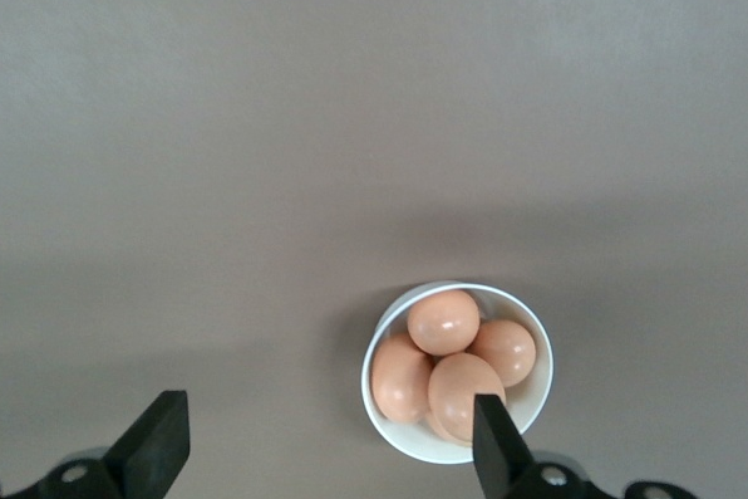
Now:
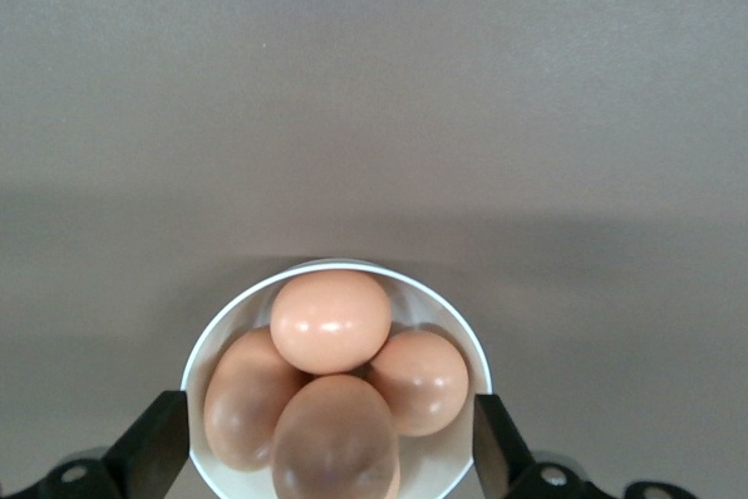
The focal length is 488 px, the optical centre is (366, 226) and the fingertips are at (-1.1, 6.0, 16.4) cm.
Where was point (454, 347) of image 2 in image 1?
[523, 327]
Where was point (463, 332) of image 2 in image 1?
[527, 316]
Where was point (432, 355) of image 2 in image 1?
[510, 333]
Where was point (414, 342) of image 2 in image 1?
[497, 327]
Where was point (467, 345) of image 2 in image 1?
[531, 324]
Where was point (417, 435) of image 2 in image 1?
[509, 385]
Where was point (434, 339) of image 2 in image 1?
[509, 324]
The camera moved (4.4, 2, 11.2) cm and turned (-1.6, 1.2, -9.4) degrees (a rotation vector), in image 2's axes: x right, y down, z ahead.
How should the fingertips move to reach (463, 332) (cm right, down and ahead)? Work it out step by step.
In image 1: (527, 316)
Lens distortion: small
Without the rotation = (527, 316) rotated by (1.6, -1.2, 9.4) degrees = (499, 325)
Parallax in x = 499 - 463 = 36 px
Pixels from centre = 499 - 366 = 133 px
Depth = (focal length * move right - pixels from centre * move ahead) / parallax = (488 * 4.4 - 133 * 11.2) / 36 = (2147.2 - 1489.6) / 36 = 657.6 / 36 = 18.3 cm
Right of the camera = (x - centre x) * depth / focal length = (463 - 366) * 18.3 / 488 = 3.6 cm
Down from the camera = (y - centre y) * depth / focal length = (332 - 226) * 18.3 / 488 = 4.0 cm
From the fingertips = (right, down, depth) - fingertips = (3.6, 4.0, 18.3) - (-1.1, 6.0, 16.4) = (4.7, -2.0, 1.9) cm
If I closed now, would that point be between the fingertips? no
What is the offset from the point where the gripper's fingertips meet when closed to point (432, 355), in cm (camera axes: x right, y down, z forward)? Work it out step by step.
In image 1: (510, 333)
Lens distortion: small
Without the rotation = (510, 333) rotated by (1.6, -1.2, 9.4) degrees = (480, 339)
Parallax in x = 480 - 432 = 48 px
Pixels from centre = 480 - 366 = 114 px
Depth = (focal length * move right - pixels from centre * move ahead) / parallax = (488 * 4.4 - 114 * 11.2) / 48 = (2147.2 - 1276.8) / 48 = 870.4 / 48 = 18.1 cm
Right of the camera = (x - centre x) * depth / focal length = (432 - 366) * 18.1 / 488 = 2.4 cm
Down from the camera = (y - centre y) * depth / focal length = (355 - 226) * 18.1 / 488 = 4.8 cm
From the fingertips = (right, down, depth) - fingertips = (2.4, 4.8, 18.1) - (-1.1, 6.0, 16.4) = (3.5, -1.2, 1.7) cm
If I closed now, would that point be between the fingertips? no
